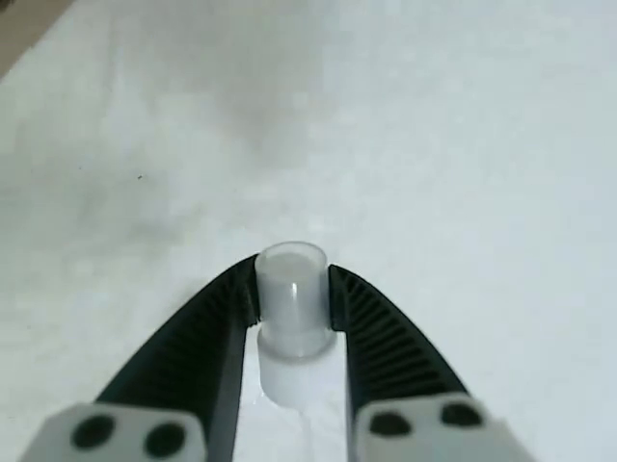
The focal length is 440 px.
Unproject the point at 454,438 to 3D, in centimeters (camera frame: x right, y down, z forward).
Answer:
(2.5, 3.5, 7.2)

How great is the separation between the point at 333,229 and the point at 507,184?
3.56 inches

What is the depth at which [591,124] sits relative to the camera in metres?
0.221

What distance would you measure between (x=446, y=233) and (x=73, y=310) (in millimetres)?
178

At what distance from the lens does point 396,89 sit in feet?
0.626

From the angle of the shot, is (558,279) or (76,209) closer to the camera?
(76,209)

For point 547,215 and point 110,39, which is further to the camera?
point 547,215

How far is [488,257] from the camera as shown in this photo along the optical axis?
230 mm

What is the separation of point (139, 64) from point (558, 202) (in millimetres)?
212

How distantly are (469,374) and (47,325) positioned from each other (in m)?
0.224

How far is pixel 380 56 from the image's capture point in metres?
0.185

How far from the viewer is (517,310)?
0.248 meters

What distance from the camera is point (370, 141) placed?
0.196 meters

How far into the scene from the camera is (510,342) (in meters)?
0.256

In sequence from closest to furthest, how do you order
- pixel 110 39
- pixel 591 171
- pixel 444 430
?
1. pixel 444 430
2. pixel 110 39
3. pixel 591 171

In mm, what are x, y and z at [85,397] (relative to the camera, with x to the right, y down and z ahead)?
(-104, 83, 210)

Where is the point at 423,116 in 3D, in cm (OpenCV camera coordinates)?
(5.4, -4.8, 19.7)

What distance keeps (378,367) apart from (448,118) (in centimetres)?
14.1

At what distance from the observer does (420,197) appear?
0.690 ft

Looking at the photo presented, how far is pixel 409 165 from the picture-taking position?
20.3cm

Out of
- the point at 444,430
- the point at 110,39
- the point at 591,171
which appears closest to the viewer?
the point at 444,430

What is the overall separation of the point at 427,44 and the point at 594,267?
0.542ft

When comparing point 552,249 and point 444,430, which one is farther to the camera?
point 552,249
